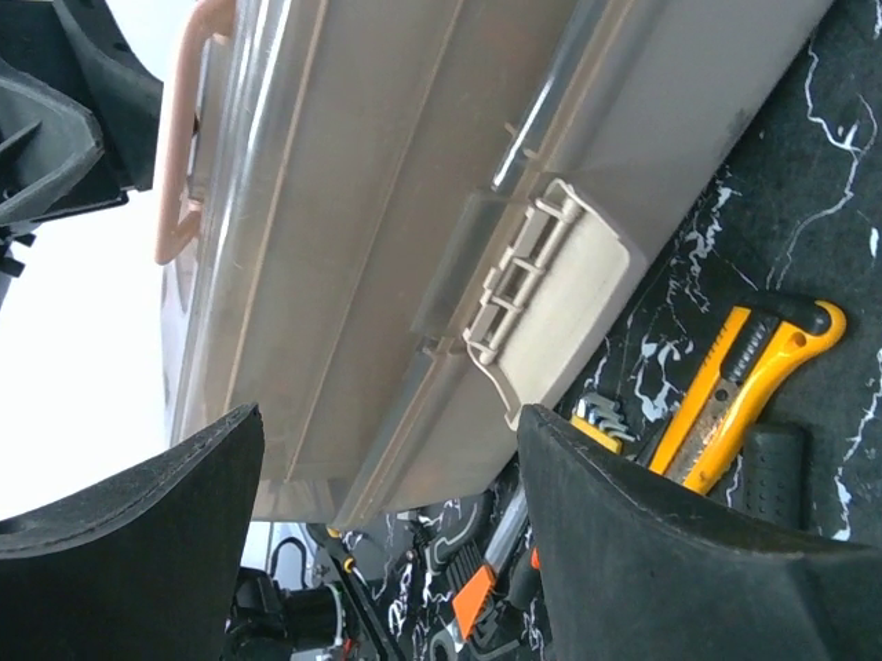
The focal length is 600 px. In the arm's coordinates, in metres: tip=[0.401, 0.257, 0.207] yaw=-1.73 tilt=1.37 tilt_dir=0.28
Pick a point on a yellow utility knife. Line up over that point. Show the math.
Yellow utility knife: at (749, 379)
Spot straight below the gripper: (818, 424)
Error right in the picture ≈ -0.015 m
Error up in the picture ≈ 0.018 m
Picture right, in the arm's axes = (cos(yaw), sin(yaw)) = (cos(-1.73), sin(-1.73)) = (-0.159, -0.987)
Picture up, in the arm's axes = (-sin(yaw), cos(yaw)) = (0.987, -0.159)
Move = error right × picture right + error up × picture up = -0.015 × (-0.159, -0.987) + 0.018 × (0.987, -0.159) = (0.020, 0.012) m
Goal = tip + move = (0.401, 0.257) + (0.020, 0.012) = (0.421, 0.269) m
Distance to move = √(0.020² + 0.012²) = 0.023 m
Lined up before the move (within 0.02 m)? 0.023 ≥ 0.02, so no
